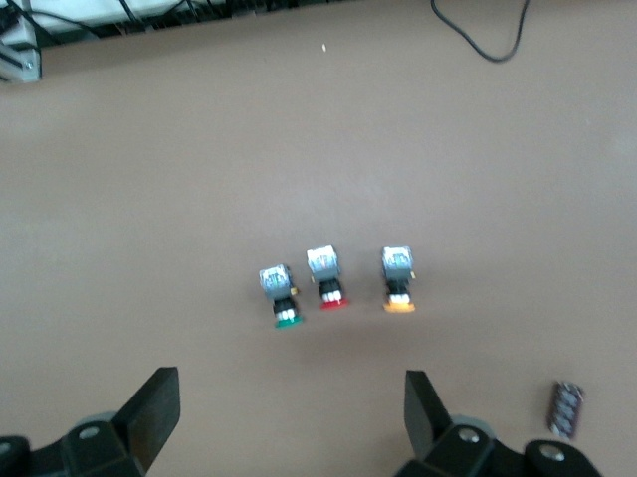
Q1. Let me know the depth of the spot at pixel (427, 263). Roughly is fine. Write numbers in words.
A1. fifty centimetres

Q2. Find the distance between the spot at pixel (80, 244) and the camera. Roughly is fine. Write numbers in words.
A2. fifty-four centimetres

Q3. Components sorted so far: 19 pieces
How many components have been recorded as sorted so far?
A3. 19 pieces

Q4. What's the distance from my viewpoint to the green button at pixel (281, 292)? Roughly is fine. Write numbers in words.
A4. forty-nine centimetres

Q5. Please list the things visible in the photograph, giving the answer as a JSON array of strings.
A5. ["small blue-bodied component with a green end", "small blue-bodied component with a red end", "small blue-bodied component with an orange-yellow end", "dark rectangular object with light markings", "two black gripper fingers", "dark cable at the upper right", "cables and a pale structure at the upper left"]

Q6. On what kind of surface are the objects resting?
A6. The objects are resting on a plain, smooth, beige-grey surface.

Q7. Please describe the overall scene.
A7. Three small components with blue bodies and differently coloured ends lie near the centre of a plain surface, with two black gripper fingers entering from the bottom of the view. A dark rectangular object with light markings rests at the lower right. Cables are visible along the top, together with part of a pale structure at the upper left.

